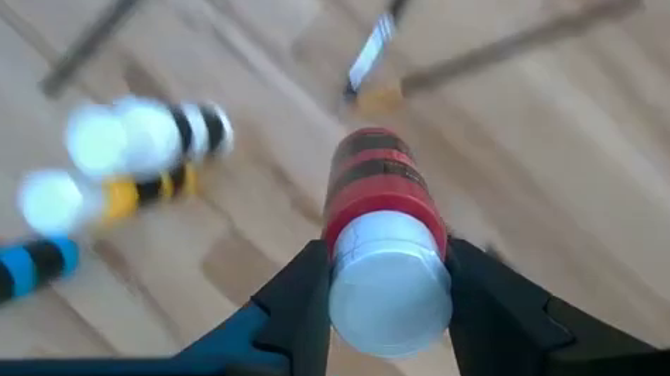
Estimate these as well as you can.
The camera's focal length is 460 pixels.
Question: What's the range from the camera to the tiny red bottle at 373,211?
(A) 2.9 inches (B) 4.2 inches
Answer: B

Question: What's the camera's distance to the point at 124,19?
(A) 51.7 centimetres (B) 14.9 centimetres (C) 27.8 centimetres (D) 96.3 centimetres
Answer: C

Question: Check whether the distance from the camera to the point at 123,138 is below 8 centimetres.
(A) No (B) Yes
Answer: A

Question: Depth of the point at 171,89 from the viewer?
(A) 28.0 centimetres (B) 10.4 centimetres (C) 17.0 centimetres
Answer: A

